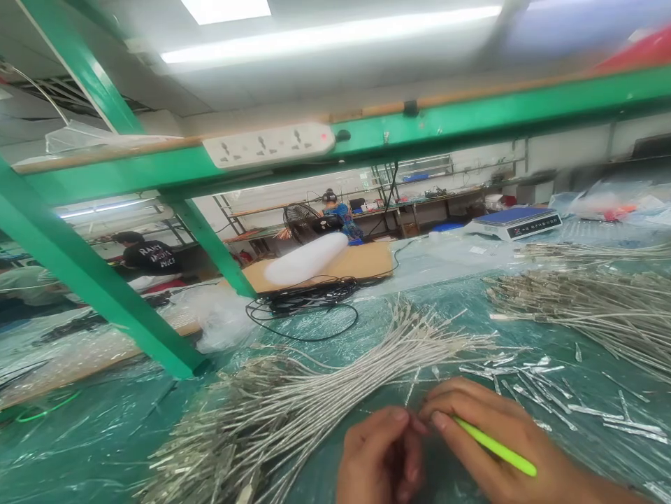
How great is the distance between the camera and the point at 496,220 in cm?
82.2

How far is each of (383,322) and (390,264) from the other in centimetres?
38.3

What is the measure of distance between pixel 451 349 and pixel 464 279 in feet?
1.09

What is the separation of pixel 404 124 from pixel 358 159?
0.32m

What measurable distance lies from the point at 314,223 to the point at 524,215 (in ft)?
3.73

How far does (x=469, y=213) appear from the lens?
3.28 metres

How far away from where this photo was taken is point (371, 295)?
2.180 feet

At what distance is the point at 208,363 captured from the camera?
0.56 metres

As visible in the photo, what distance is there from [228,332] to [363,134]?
669mm

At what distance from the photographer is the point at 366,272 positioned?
0.81 meters

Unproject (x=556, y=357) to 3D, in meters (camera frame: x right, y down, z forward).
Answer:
(0.353, 0.226, 0.292)

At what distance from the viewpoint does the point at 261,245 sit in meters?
4.55

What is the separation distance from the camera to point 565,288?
0.38 m

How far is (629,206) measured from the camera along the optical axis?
699mm

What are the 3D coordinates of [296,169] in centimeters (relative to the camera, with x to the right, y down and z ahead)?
(-9.8, -29.3, 61.5)

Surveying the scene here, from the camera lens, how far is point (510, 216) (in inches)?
31.93

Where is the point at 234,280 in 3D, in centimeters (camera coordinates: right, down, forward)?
(-33.1, 12.8, 81.2)
